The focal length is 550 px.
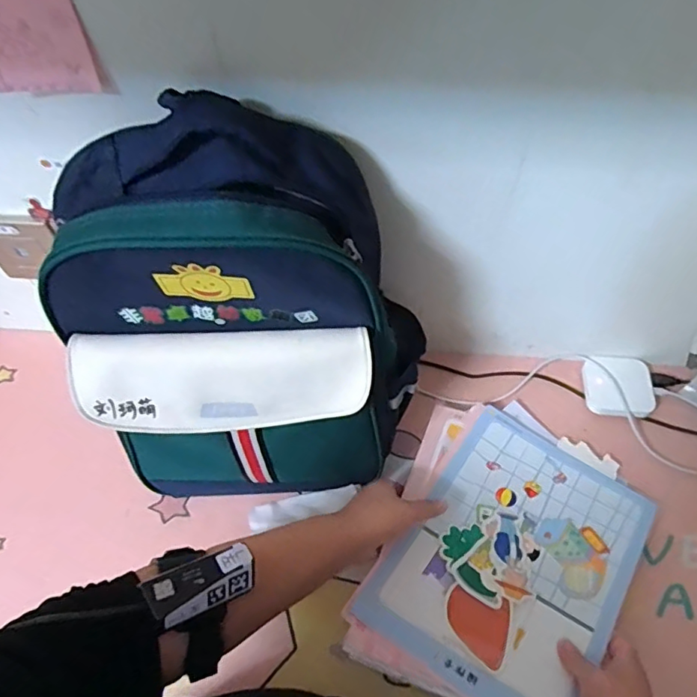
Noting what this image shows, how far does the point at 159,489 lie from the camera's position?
0.589m

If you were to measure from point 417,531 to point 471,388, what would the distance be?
0.205 meters

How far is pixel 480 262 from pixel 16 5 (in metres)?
0.412

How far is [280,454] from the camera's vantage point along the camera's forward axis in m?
0.523

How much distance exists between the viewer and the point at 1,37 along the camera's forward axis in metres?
0.401

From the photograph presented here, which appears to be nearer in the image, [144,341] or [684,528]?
[144,341]

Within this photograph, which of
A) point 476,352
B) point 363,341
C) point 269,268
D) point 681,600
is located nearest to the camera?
point 269,268

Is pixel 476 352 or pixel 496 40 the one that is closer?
pixel 496 40

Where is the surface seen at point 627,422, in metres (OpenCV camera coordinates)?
(0.325, 0.089, 0.621)

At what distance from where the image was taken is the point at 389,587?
0.496m

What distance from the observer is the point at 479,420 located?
0.614 meters

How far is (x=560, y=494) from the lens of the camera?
567 mm

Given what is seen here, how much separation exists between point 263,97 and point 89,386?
264mm

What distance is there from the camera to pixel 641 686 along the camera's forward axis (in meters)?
0.416

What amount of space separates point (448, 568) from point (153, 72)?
0.479 metres

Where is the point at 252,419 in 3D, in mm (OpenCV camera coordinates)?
(-81, 64, 469)

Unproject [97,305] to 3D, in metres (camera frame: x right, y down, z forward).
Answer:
(-0.189, -0.029, 0.430)

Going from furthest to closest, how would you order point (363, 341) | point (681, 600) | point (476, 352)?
point (476, 352), point (681, 600), point (363, 341)

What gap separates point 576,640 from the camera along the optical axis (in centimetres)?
46.3

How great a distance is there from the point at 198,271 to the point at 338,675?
0.402m

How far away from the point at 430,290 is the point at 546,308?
0.141m

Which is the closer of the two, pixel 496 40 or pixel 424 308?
pixel 496 40

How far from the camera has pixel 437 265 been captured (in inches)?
22.15
